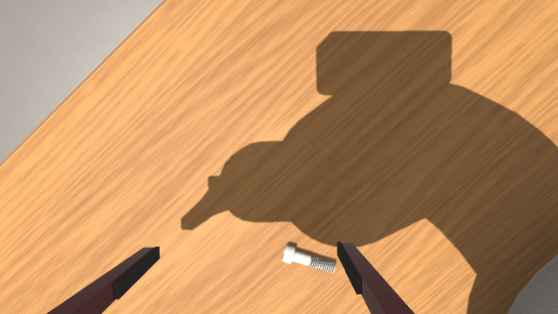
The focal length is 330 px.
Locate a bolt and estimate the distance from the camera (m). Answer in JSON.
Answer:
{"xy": [306, 260], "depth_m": 0.177}

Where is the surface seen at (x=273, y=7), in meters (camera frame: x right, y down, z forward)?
(-0.003, -0.079, 0.175)

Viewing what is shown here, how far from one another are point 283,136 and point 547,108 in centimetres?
13.8

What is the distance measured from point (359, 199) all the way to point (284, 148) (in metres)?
0.05

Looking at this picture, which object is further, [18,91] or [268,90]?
[18,91]

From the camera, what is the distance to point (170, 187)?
184 millimetres

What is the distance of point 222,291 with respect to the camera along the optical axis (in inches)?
7.37

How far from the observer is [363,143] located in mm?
179

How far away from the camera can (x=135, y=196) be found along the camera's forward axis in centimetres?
18.5

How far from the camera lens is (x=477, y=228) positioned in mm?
180

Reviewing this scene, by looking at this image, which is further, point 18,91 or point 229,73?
point 18,91

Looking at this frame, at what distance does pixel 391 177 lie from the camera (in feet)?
0.59

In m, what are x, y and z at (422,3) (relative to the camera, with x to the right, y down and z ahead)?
(0.074, -0.079, 0.172)

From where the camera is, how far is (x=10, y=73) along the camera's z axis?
910 millimetres

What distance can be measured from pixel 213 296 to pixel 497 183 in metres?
0.17

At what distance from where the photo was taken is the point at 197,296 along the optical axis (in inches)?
7.40

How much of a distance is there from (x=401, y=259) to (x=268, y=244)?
0.241ft
